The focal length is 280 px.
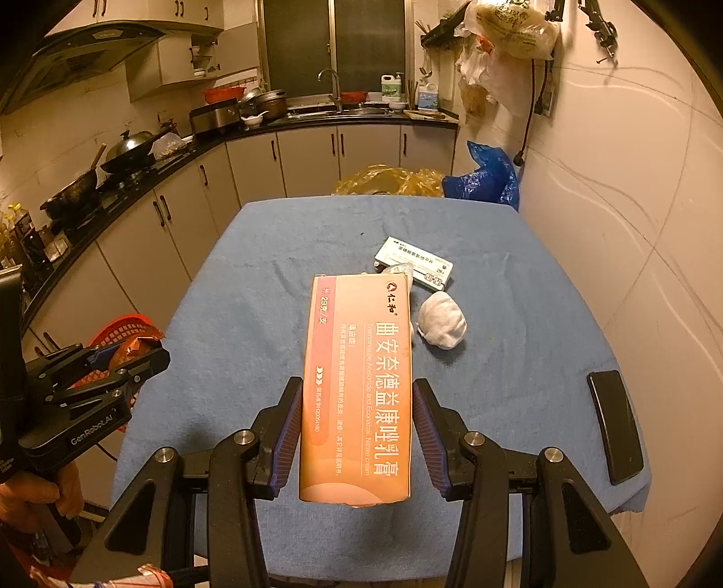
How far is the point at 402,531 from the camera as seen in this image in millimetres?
188

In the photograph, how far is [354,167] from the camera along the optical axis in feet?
5.060

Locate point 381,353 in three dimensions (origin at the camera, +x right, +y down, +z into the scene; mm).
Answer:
(10, 17, 111)

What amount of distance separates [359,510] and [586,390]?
1.063 feet

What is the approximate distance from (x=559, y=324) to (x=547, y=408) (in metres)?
0.157

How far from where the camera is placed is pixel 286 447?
7.8 centimetres

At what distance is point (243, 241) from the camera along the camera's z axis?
0.508 meters

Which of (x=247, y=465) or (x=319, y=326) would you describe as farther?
(x=319, y=326)

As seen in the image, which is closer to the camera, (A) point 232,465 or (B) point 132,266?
(A) point 232,465

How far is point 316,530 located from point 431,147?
1.767 m

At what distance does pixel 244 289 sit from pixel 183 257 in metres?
1.054

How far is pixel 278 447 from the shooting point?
71 mm

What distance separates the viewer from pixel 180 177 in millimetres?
1039

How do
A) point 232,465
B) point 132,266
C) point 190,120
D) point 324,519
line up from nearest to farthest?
point 232,465 < point 324,519 < point 132,266 < point 190,120

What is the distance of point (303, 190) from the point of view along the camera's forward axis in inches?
65.79

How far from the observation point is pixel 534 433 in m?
0.242

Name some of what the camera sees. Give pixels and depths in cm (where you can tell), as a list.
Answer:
- long orange carton [357,385]: 10.6 cm
- black phone [616,425]

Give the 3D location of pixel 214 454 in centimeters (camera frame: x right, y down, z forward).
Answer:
(-4.0, 4.0, 6.3)
